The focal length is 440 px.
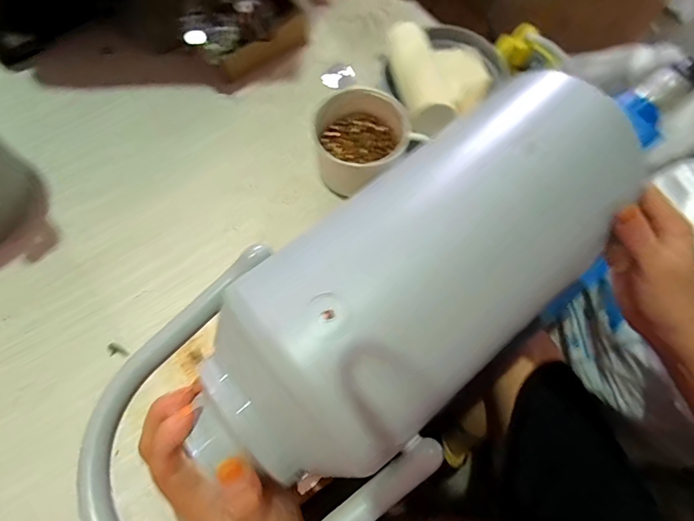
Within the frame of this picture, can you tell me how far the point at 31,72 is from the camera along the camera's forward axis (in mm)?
597

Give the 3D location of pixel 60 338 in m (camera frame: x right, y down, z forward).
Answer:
(-0.324, 0.087, 0.494)

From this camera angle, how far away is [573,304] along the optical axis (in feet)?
2.160

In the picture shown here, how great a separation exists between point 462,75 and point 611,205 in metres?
0.290

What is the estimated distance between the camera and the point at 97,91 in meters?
0.601

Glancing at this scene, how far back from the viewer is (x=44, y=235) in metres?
0.521

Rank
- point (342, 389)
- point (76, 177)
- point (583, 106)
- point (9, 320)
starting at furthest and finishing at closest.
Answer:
point (76, 177)
point (9, 320)
point (583, 106)
point (342, 389)

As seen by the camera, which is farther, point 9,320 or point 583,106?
point 9,320

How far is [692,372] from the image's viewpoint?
33.9cm

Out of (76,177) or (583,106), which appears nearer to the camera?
(583,106)

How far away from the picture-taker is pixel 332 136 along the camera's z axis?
53.9cm

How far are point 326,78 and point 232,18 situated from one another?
0.147m

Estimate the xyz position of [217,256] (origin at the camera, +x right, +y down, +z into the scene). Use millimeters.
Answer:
(-155, -5, 525)

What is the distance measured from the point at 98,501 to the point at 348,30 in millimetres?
659

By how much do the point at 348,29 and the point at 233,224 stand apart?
0.365m

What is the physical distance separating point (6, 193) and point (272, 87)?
0.347 meters

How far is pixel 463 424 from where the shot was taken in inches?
33.22

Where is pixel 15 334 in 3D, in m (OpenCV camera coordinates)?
(-0.369, 0.082, 0.487)

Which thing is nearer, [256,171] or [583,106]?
[583,106]

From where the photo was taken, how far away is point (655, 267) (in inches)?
12.40

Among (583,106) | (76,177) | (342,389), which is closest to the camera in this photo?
(342,389)

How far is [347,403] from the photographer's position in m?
0.232

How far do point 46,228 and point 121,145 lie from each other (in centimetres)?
14.1
